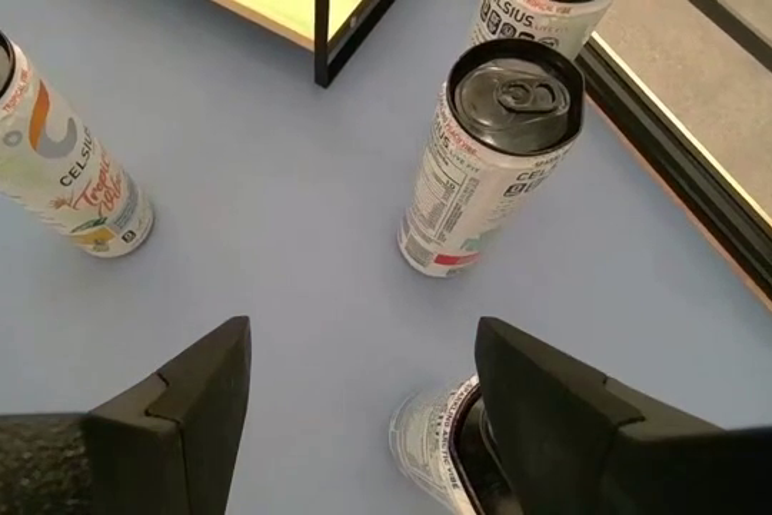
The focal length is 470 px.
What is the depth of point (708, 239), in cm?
32.2
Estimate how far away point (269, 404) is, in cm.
29.0
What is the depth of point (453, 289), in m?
0.313
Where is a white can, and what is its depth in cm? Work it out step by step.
Location: (553, 22)
Edges: (472, 30), (592, 30)
Size in pixels = 592 - 472 = 120 px
Physical size: about 5.4 cm
Depth = focal length * physical size / size in pixels = 470 * 5.4 / 120 = 21.1 cm
